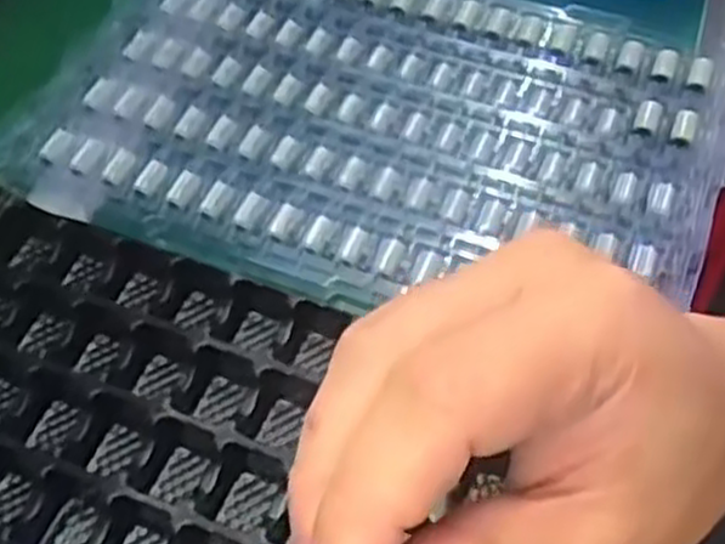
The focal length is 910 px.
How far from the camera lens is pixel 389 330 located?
7.58 inches

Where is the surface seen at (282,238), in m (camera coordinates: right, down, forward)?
(-0.040, -0.017, 0.460)

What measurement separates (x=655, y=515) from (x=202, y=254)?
29.7cm

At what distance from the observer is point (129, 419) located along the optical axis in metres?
0.421

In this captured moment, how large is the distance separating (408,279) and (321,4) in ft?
0.663

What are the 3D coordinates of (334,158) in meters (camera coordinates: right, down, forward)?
(-0.015, -0.062, 0.494)

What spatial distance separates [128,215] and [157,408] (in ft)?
0.377

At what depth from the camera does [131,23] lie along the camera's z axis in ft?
1.799

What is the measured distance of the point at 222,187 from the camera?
0.477 meters

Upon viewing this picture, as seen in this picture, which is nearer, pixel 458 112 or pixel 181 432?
pixel 181 432

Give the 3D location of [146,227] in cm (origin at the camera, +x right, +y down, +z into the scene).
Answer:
(-10.9, -2.2, 45.9)

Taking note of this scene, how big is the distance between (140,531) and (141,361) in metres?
0.077

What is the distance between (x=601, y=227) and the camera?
1.517 feet

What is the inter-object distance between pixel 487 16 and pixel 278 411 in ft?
0.879

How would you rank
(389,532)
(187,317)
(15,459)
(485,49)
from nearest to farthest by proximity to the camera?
(389,532), (15,459), (187,317), (485,49)

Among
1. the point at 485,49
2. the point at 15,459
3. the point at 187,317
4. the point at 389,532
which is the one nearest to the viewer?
the point at 389,532

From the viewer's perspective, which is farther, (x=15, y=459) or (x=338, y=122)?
(x=338, y=122)

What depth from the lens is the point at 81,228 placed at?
0.462 meters

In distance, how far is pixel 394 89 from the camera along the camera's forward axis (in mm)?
512

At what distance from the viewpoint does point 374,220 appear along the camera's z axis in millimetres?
465

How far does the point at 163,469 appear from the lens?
412 millimetres

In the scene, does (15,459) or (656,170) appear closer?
(15,459)

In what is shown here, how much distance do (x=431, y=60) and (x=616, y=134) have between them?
0.119 m
